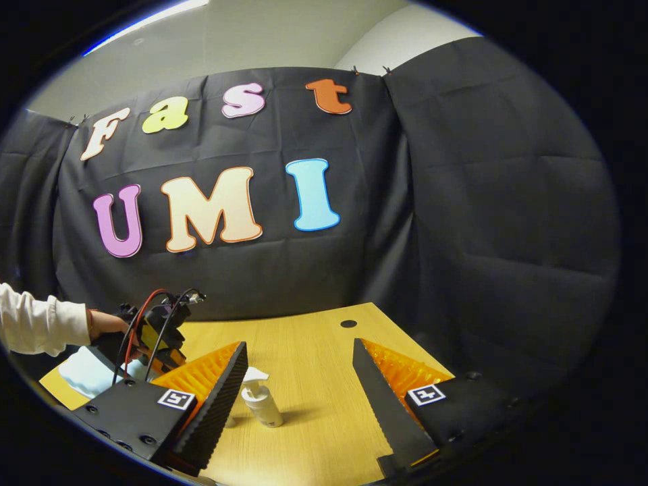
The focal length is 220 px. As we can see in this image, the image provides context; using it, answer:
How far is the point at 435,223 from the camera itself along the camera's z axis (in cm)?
82.0

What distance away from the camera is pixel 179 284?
0.681m

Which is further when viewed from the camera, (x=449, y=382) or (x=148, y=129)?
(x=148, y=129)

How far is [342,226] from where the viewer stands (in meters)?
0.824

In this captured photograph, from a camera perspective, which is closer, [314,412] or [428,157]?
[314,412]

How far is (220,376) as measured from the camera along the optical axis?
0.278 ft

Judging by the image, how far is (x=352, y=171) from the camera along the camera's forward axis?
2.776 ft

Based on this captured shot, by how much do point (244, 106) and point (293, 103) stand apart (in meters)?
0.227

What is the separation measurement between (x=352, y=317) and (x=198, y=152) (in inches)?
37.35

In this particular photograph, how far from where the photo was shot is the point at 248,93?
762 millimetres

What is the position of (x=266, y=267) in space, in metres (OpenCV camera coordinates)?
(-0.208, 0.101, 0.759)

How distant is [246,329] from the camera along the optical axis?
69.3cm

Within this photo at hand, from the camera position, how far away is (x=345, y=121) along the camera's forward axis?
85.2 centimetres

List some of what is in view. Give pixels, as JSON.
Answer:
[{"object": "pale sleeve", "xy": [30, 324]}]

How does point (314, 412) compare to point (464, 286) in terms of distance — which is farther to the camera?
point (464, 286)

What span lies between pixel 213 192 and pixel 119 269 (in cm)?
56.8

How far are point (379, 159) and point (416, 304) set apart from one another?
0.762m

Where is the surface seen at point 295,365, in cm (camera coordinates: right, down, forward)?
(-6.5, 36.7, 48.5)
